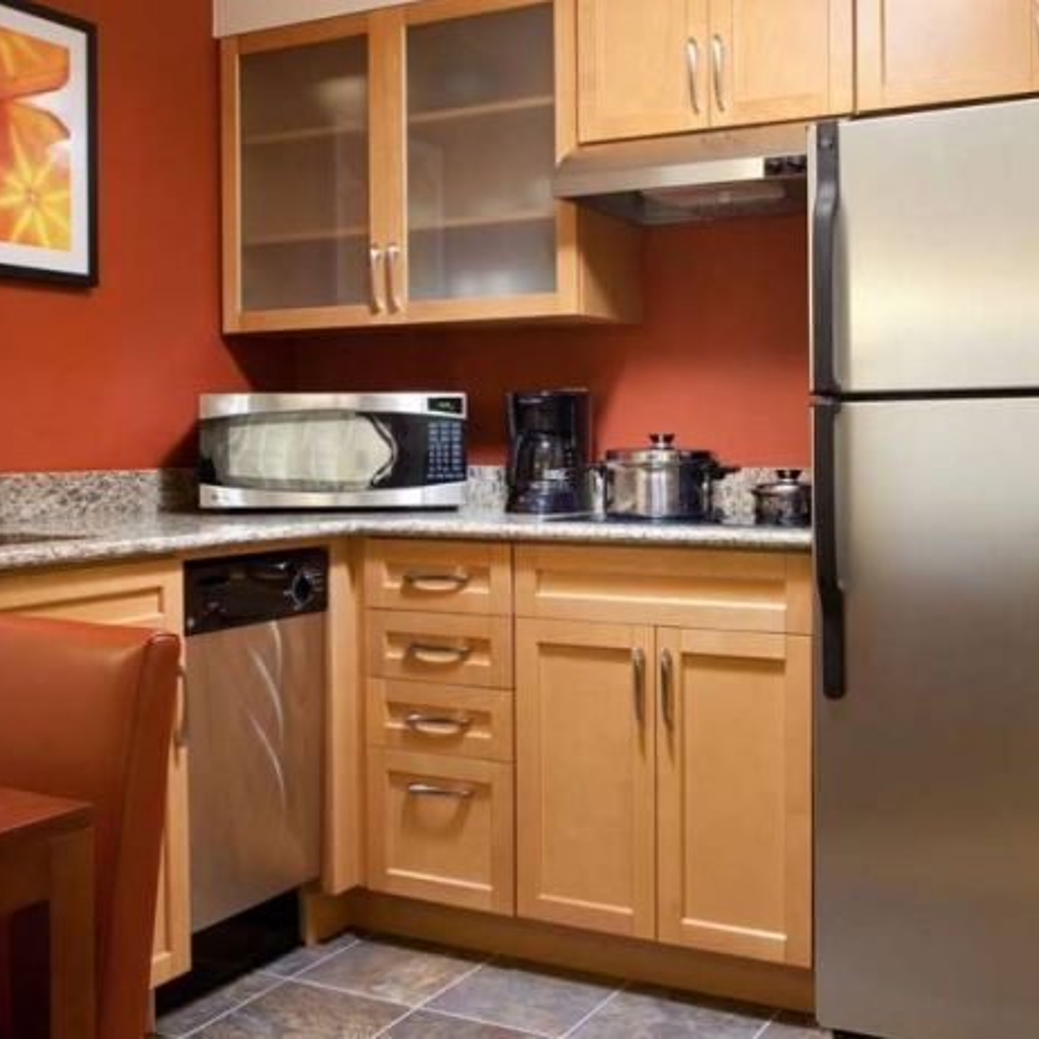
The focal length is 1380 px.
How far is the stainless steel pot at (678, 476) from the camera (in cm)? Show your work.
Edges: (604, 468), (737, 468)
Actual span ~ 28.2 cm
Apparent span = 737 - 604 = 133 px
Depth = focal length * actual span / apparent span = 1380 * 28.2 / 133 = 292.6 cm
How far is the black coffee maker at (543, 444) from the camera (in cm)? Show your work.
Edges: (548, 389), (548, 515)
Actual span ~ 29.0 cm
Apparent span = 515 - 389 = 126 px
Depth = focal length * actual span / apparent span = 1380 * 29.0 / 126 = 317.6 cm
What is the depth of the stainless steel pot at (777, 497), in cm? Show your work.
Edges: (752, 497), (811, 497)
Actual span ~ 11.9 cm
Apparent span = 811 - 752 = 59 px
Depth = focal length * actual span / apparent span = 1380 * 11.9 / 59 = 278.3 cm
